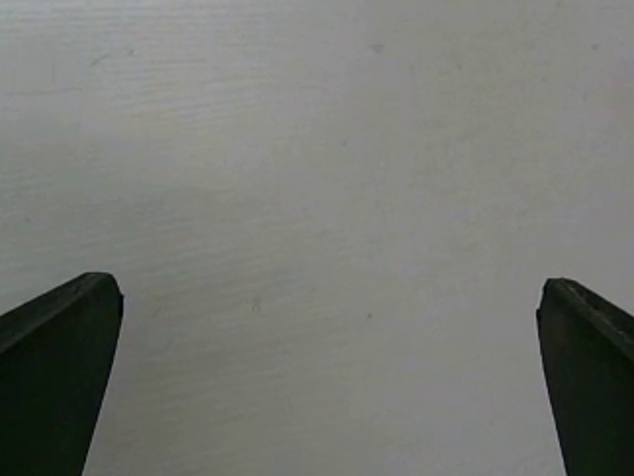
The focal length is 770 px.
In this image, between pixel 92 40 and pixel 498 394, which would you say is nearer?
pixel 92 40

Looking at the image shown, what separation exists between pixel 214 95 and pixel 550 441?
24.3 cm

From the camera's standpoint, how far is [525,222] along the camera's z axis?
366mm

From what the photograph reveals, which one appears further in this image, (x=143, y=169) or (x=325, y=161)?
(x=325, y=161)

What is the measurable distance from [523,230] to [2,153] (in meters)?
0.231

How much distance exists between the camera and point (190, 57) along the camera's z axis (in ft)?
0.988

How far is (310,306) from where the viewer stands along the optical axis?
0.335m

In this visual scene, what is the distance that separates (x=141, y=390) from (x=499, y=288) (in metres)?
0.171

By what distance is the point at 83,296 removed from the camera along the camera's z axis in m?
0.136

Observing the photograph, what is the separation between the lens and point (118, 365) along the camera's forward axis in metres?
0.311

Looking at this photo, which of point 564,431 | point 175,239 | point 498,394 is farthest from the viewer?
point 498,394

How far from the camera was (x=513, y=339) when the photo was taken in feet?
1.229

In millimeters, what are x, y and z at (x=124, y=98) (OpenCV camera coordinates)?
(-73, -53, 295)

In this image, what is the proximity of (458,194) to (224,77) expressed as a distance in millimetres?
120

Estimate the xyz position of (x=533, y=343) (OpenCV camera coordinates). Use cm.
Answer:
(10.7, 5.2, 37.9)

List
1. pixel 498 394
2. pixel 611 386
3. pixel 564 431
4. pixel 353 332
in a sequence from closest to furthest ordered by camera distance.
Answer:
pixel 611 386 → pixel 564 431 → pixel 353 332 → pixel 498 394

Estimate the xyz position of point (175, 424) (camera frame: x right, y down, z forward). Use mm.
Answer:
(-58, 77, 323)

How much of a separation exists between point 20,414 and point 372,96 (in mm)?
243

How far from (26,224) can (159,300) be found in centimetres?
5.9

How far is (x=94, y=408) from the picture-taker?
14.3 cm

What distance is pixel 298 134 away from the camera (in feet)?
1.053

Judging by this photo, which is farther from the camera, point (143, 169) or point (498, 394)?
point (498, 394)

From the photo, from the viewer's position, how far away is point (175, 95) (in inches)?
11.88
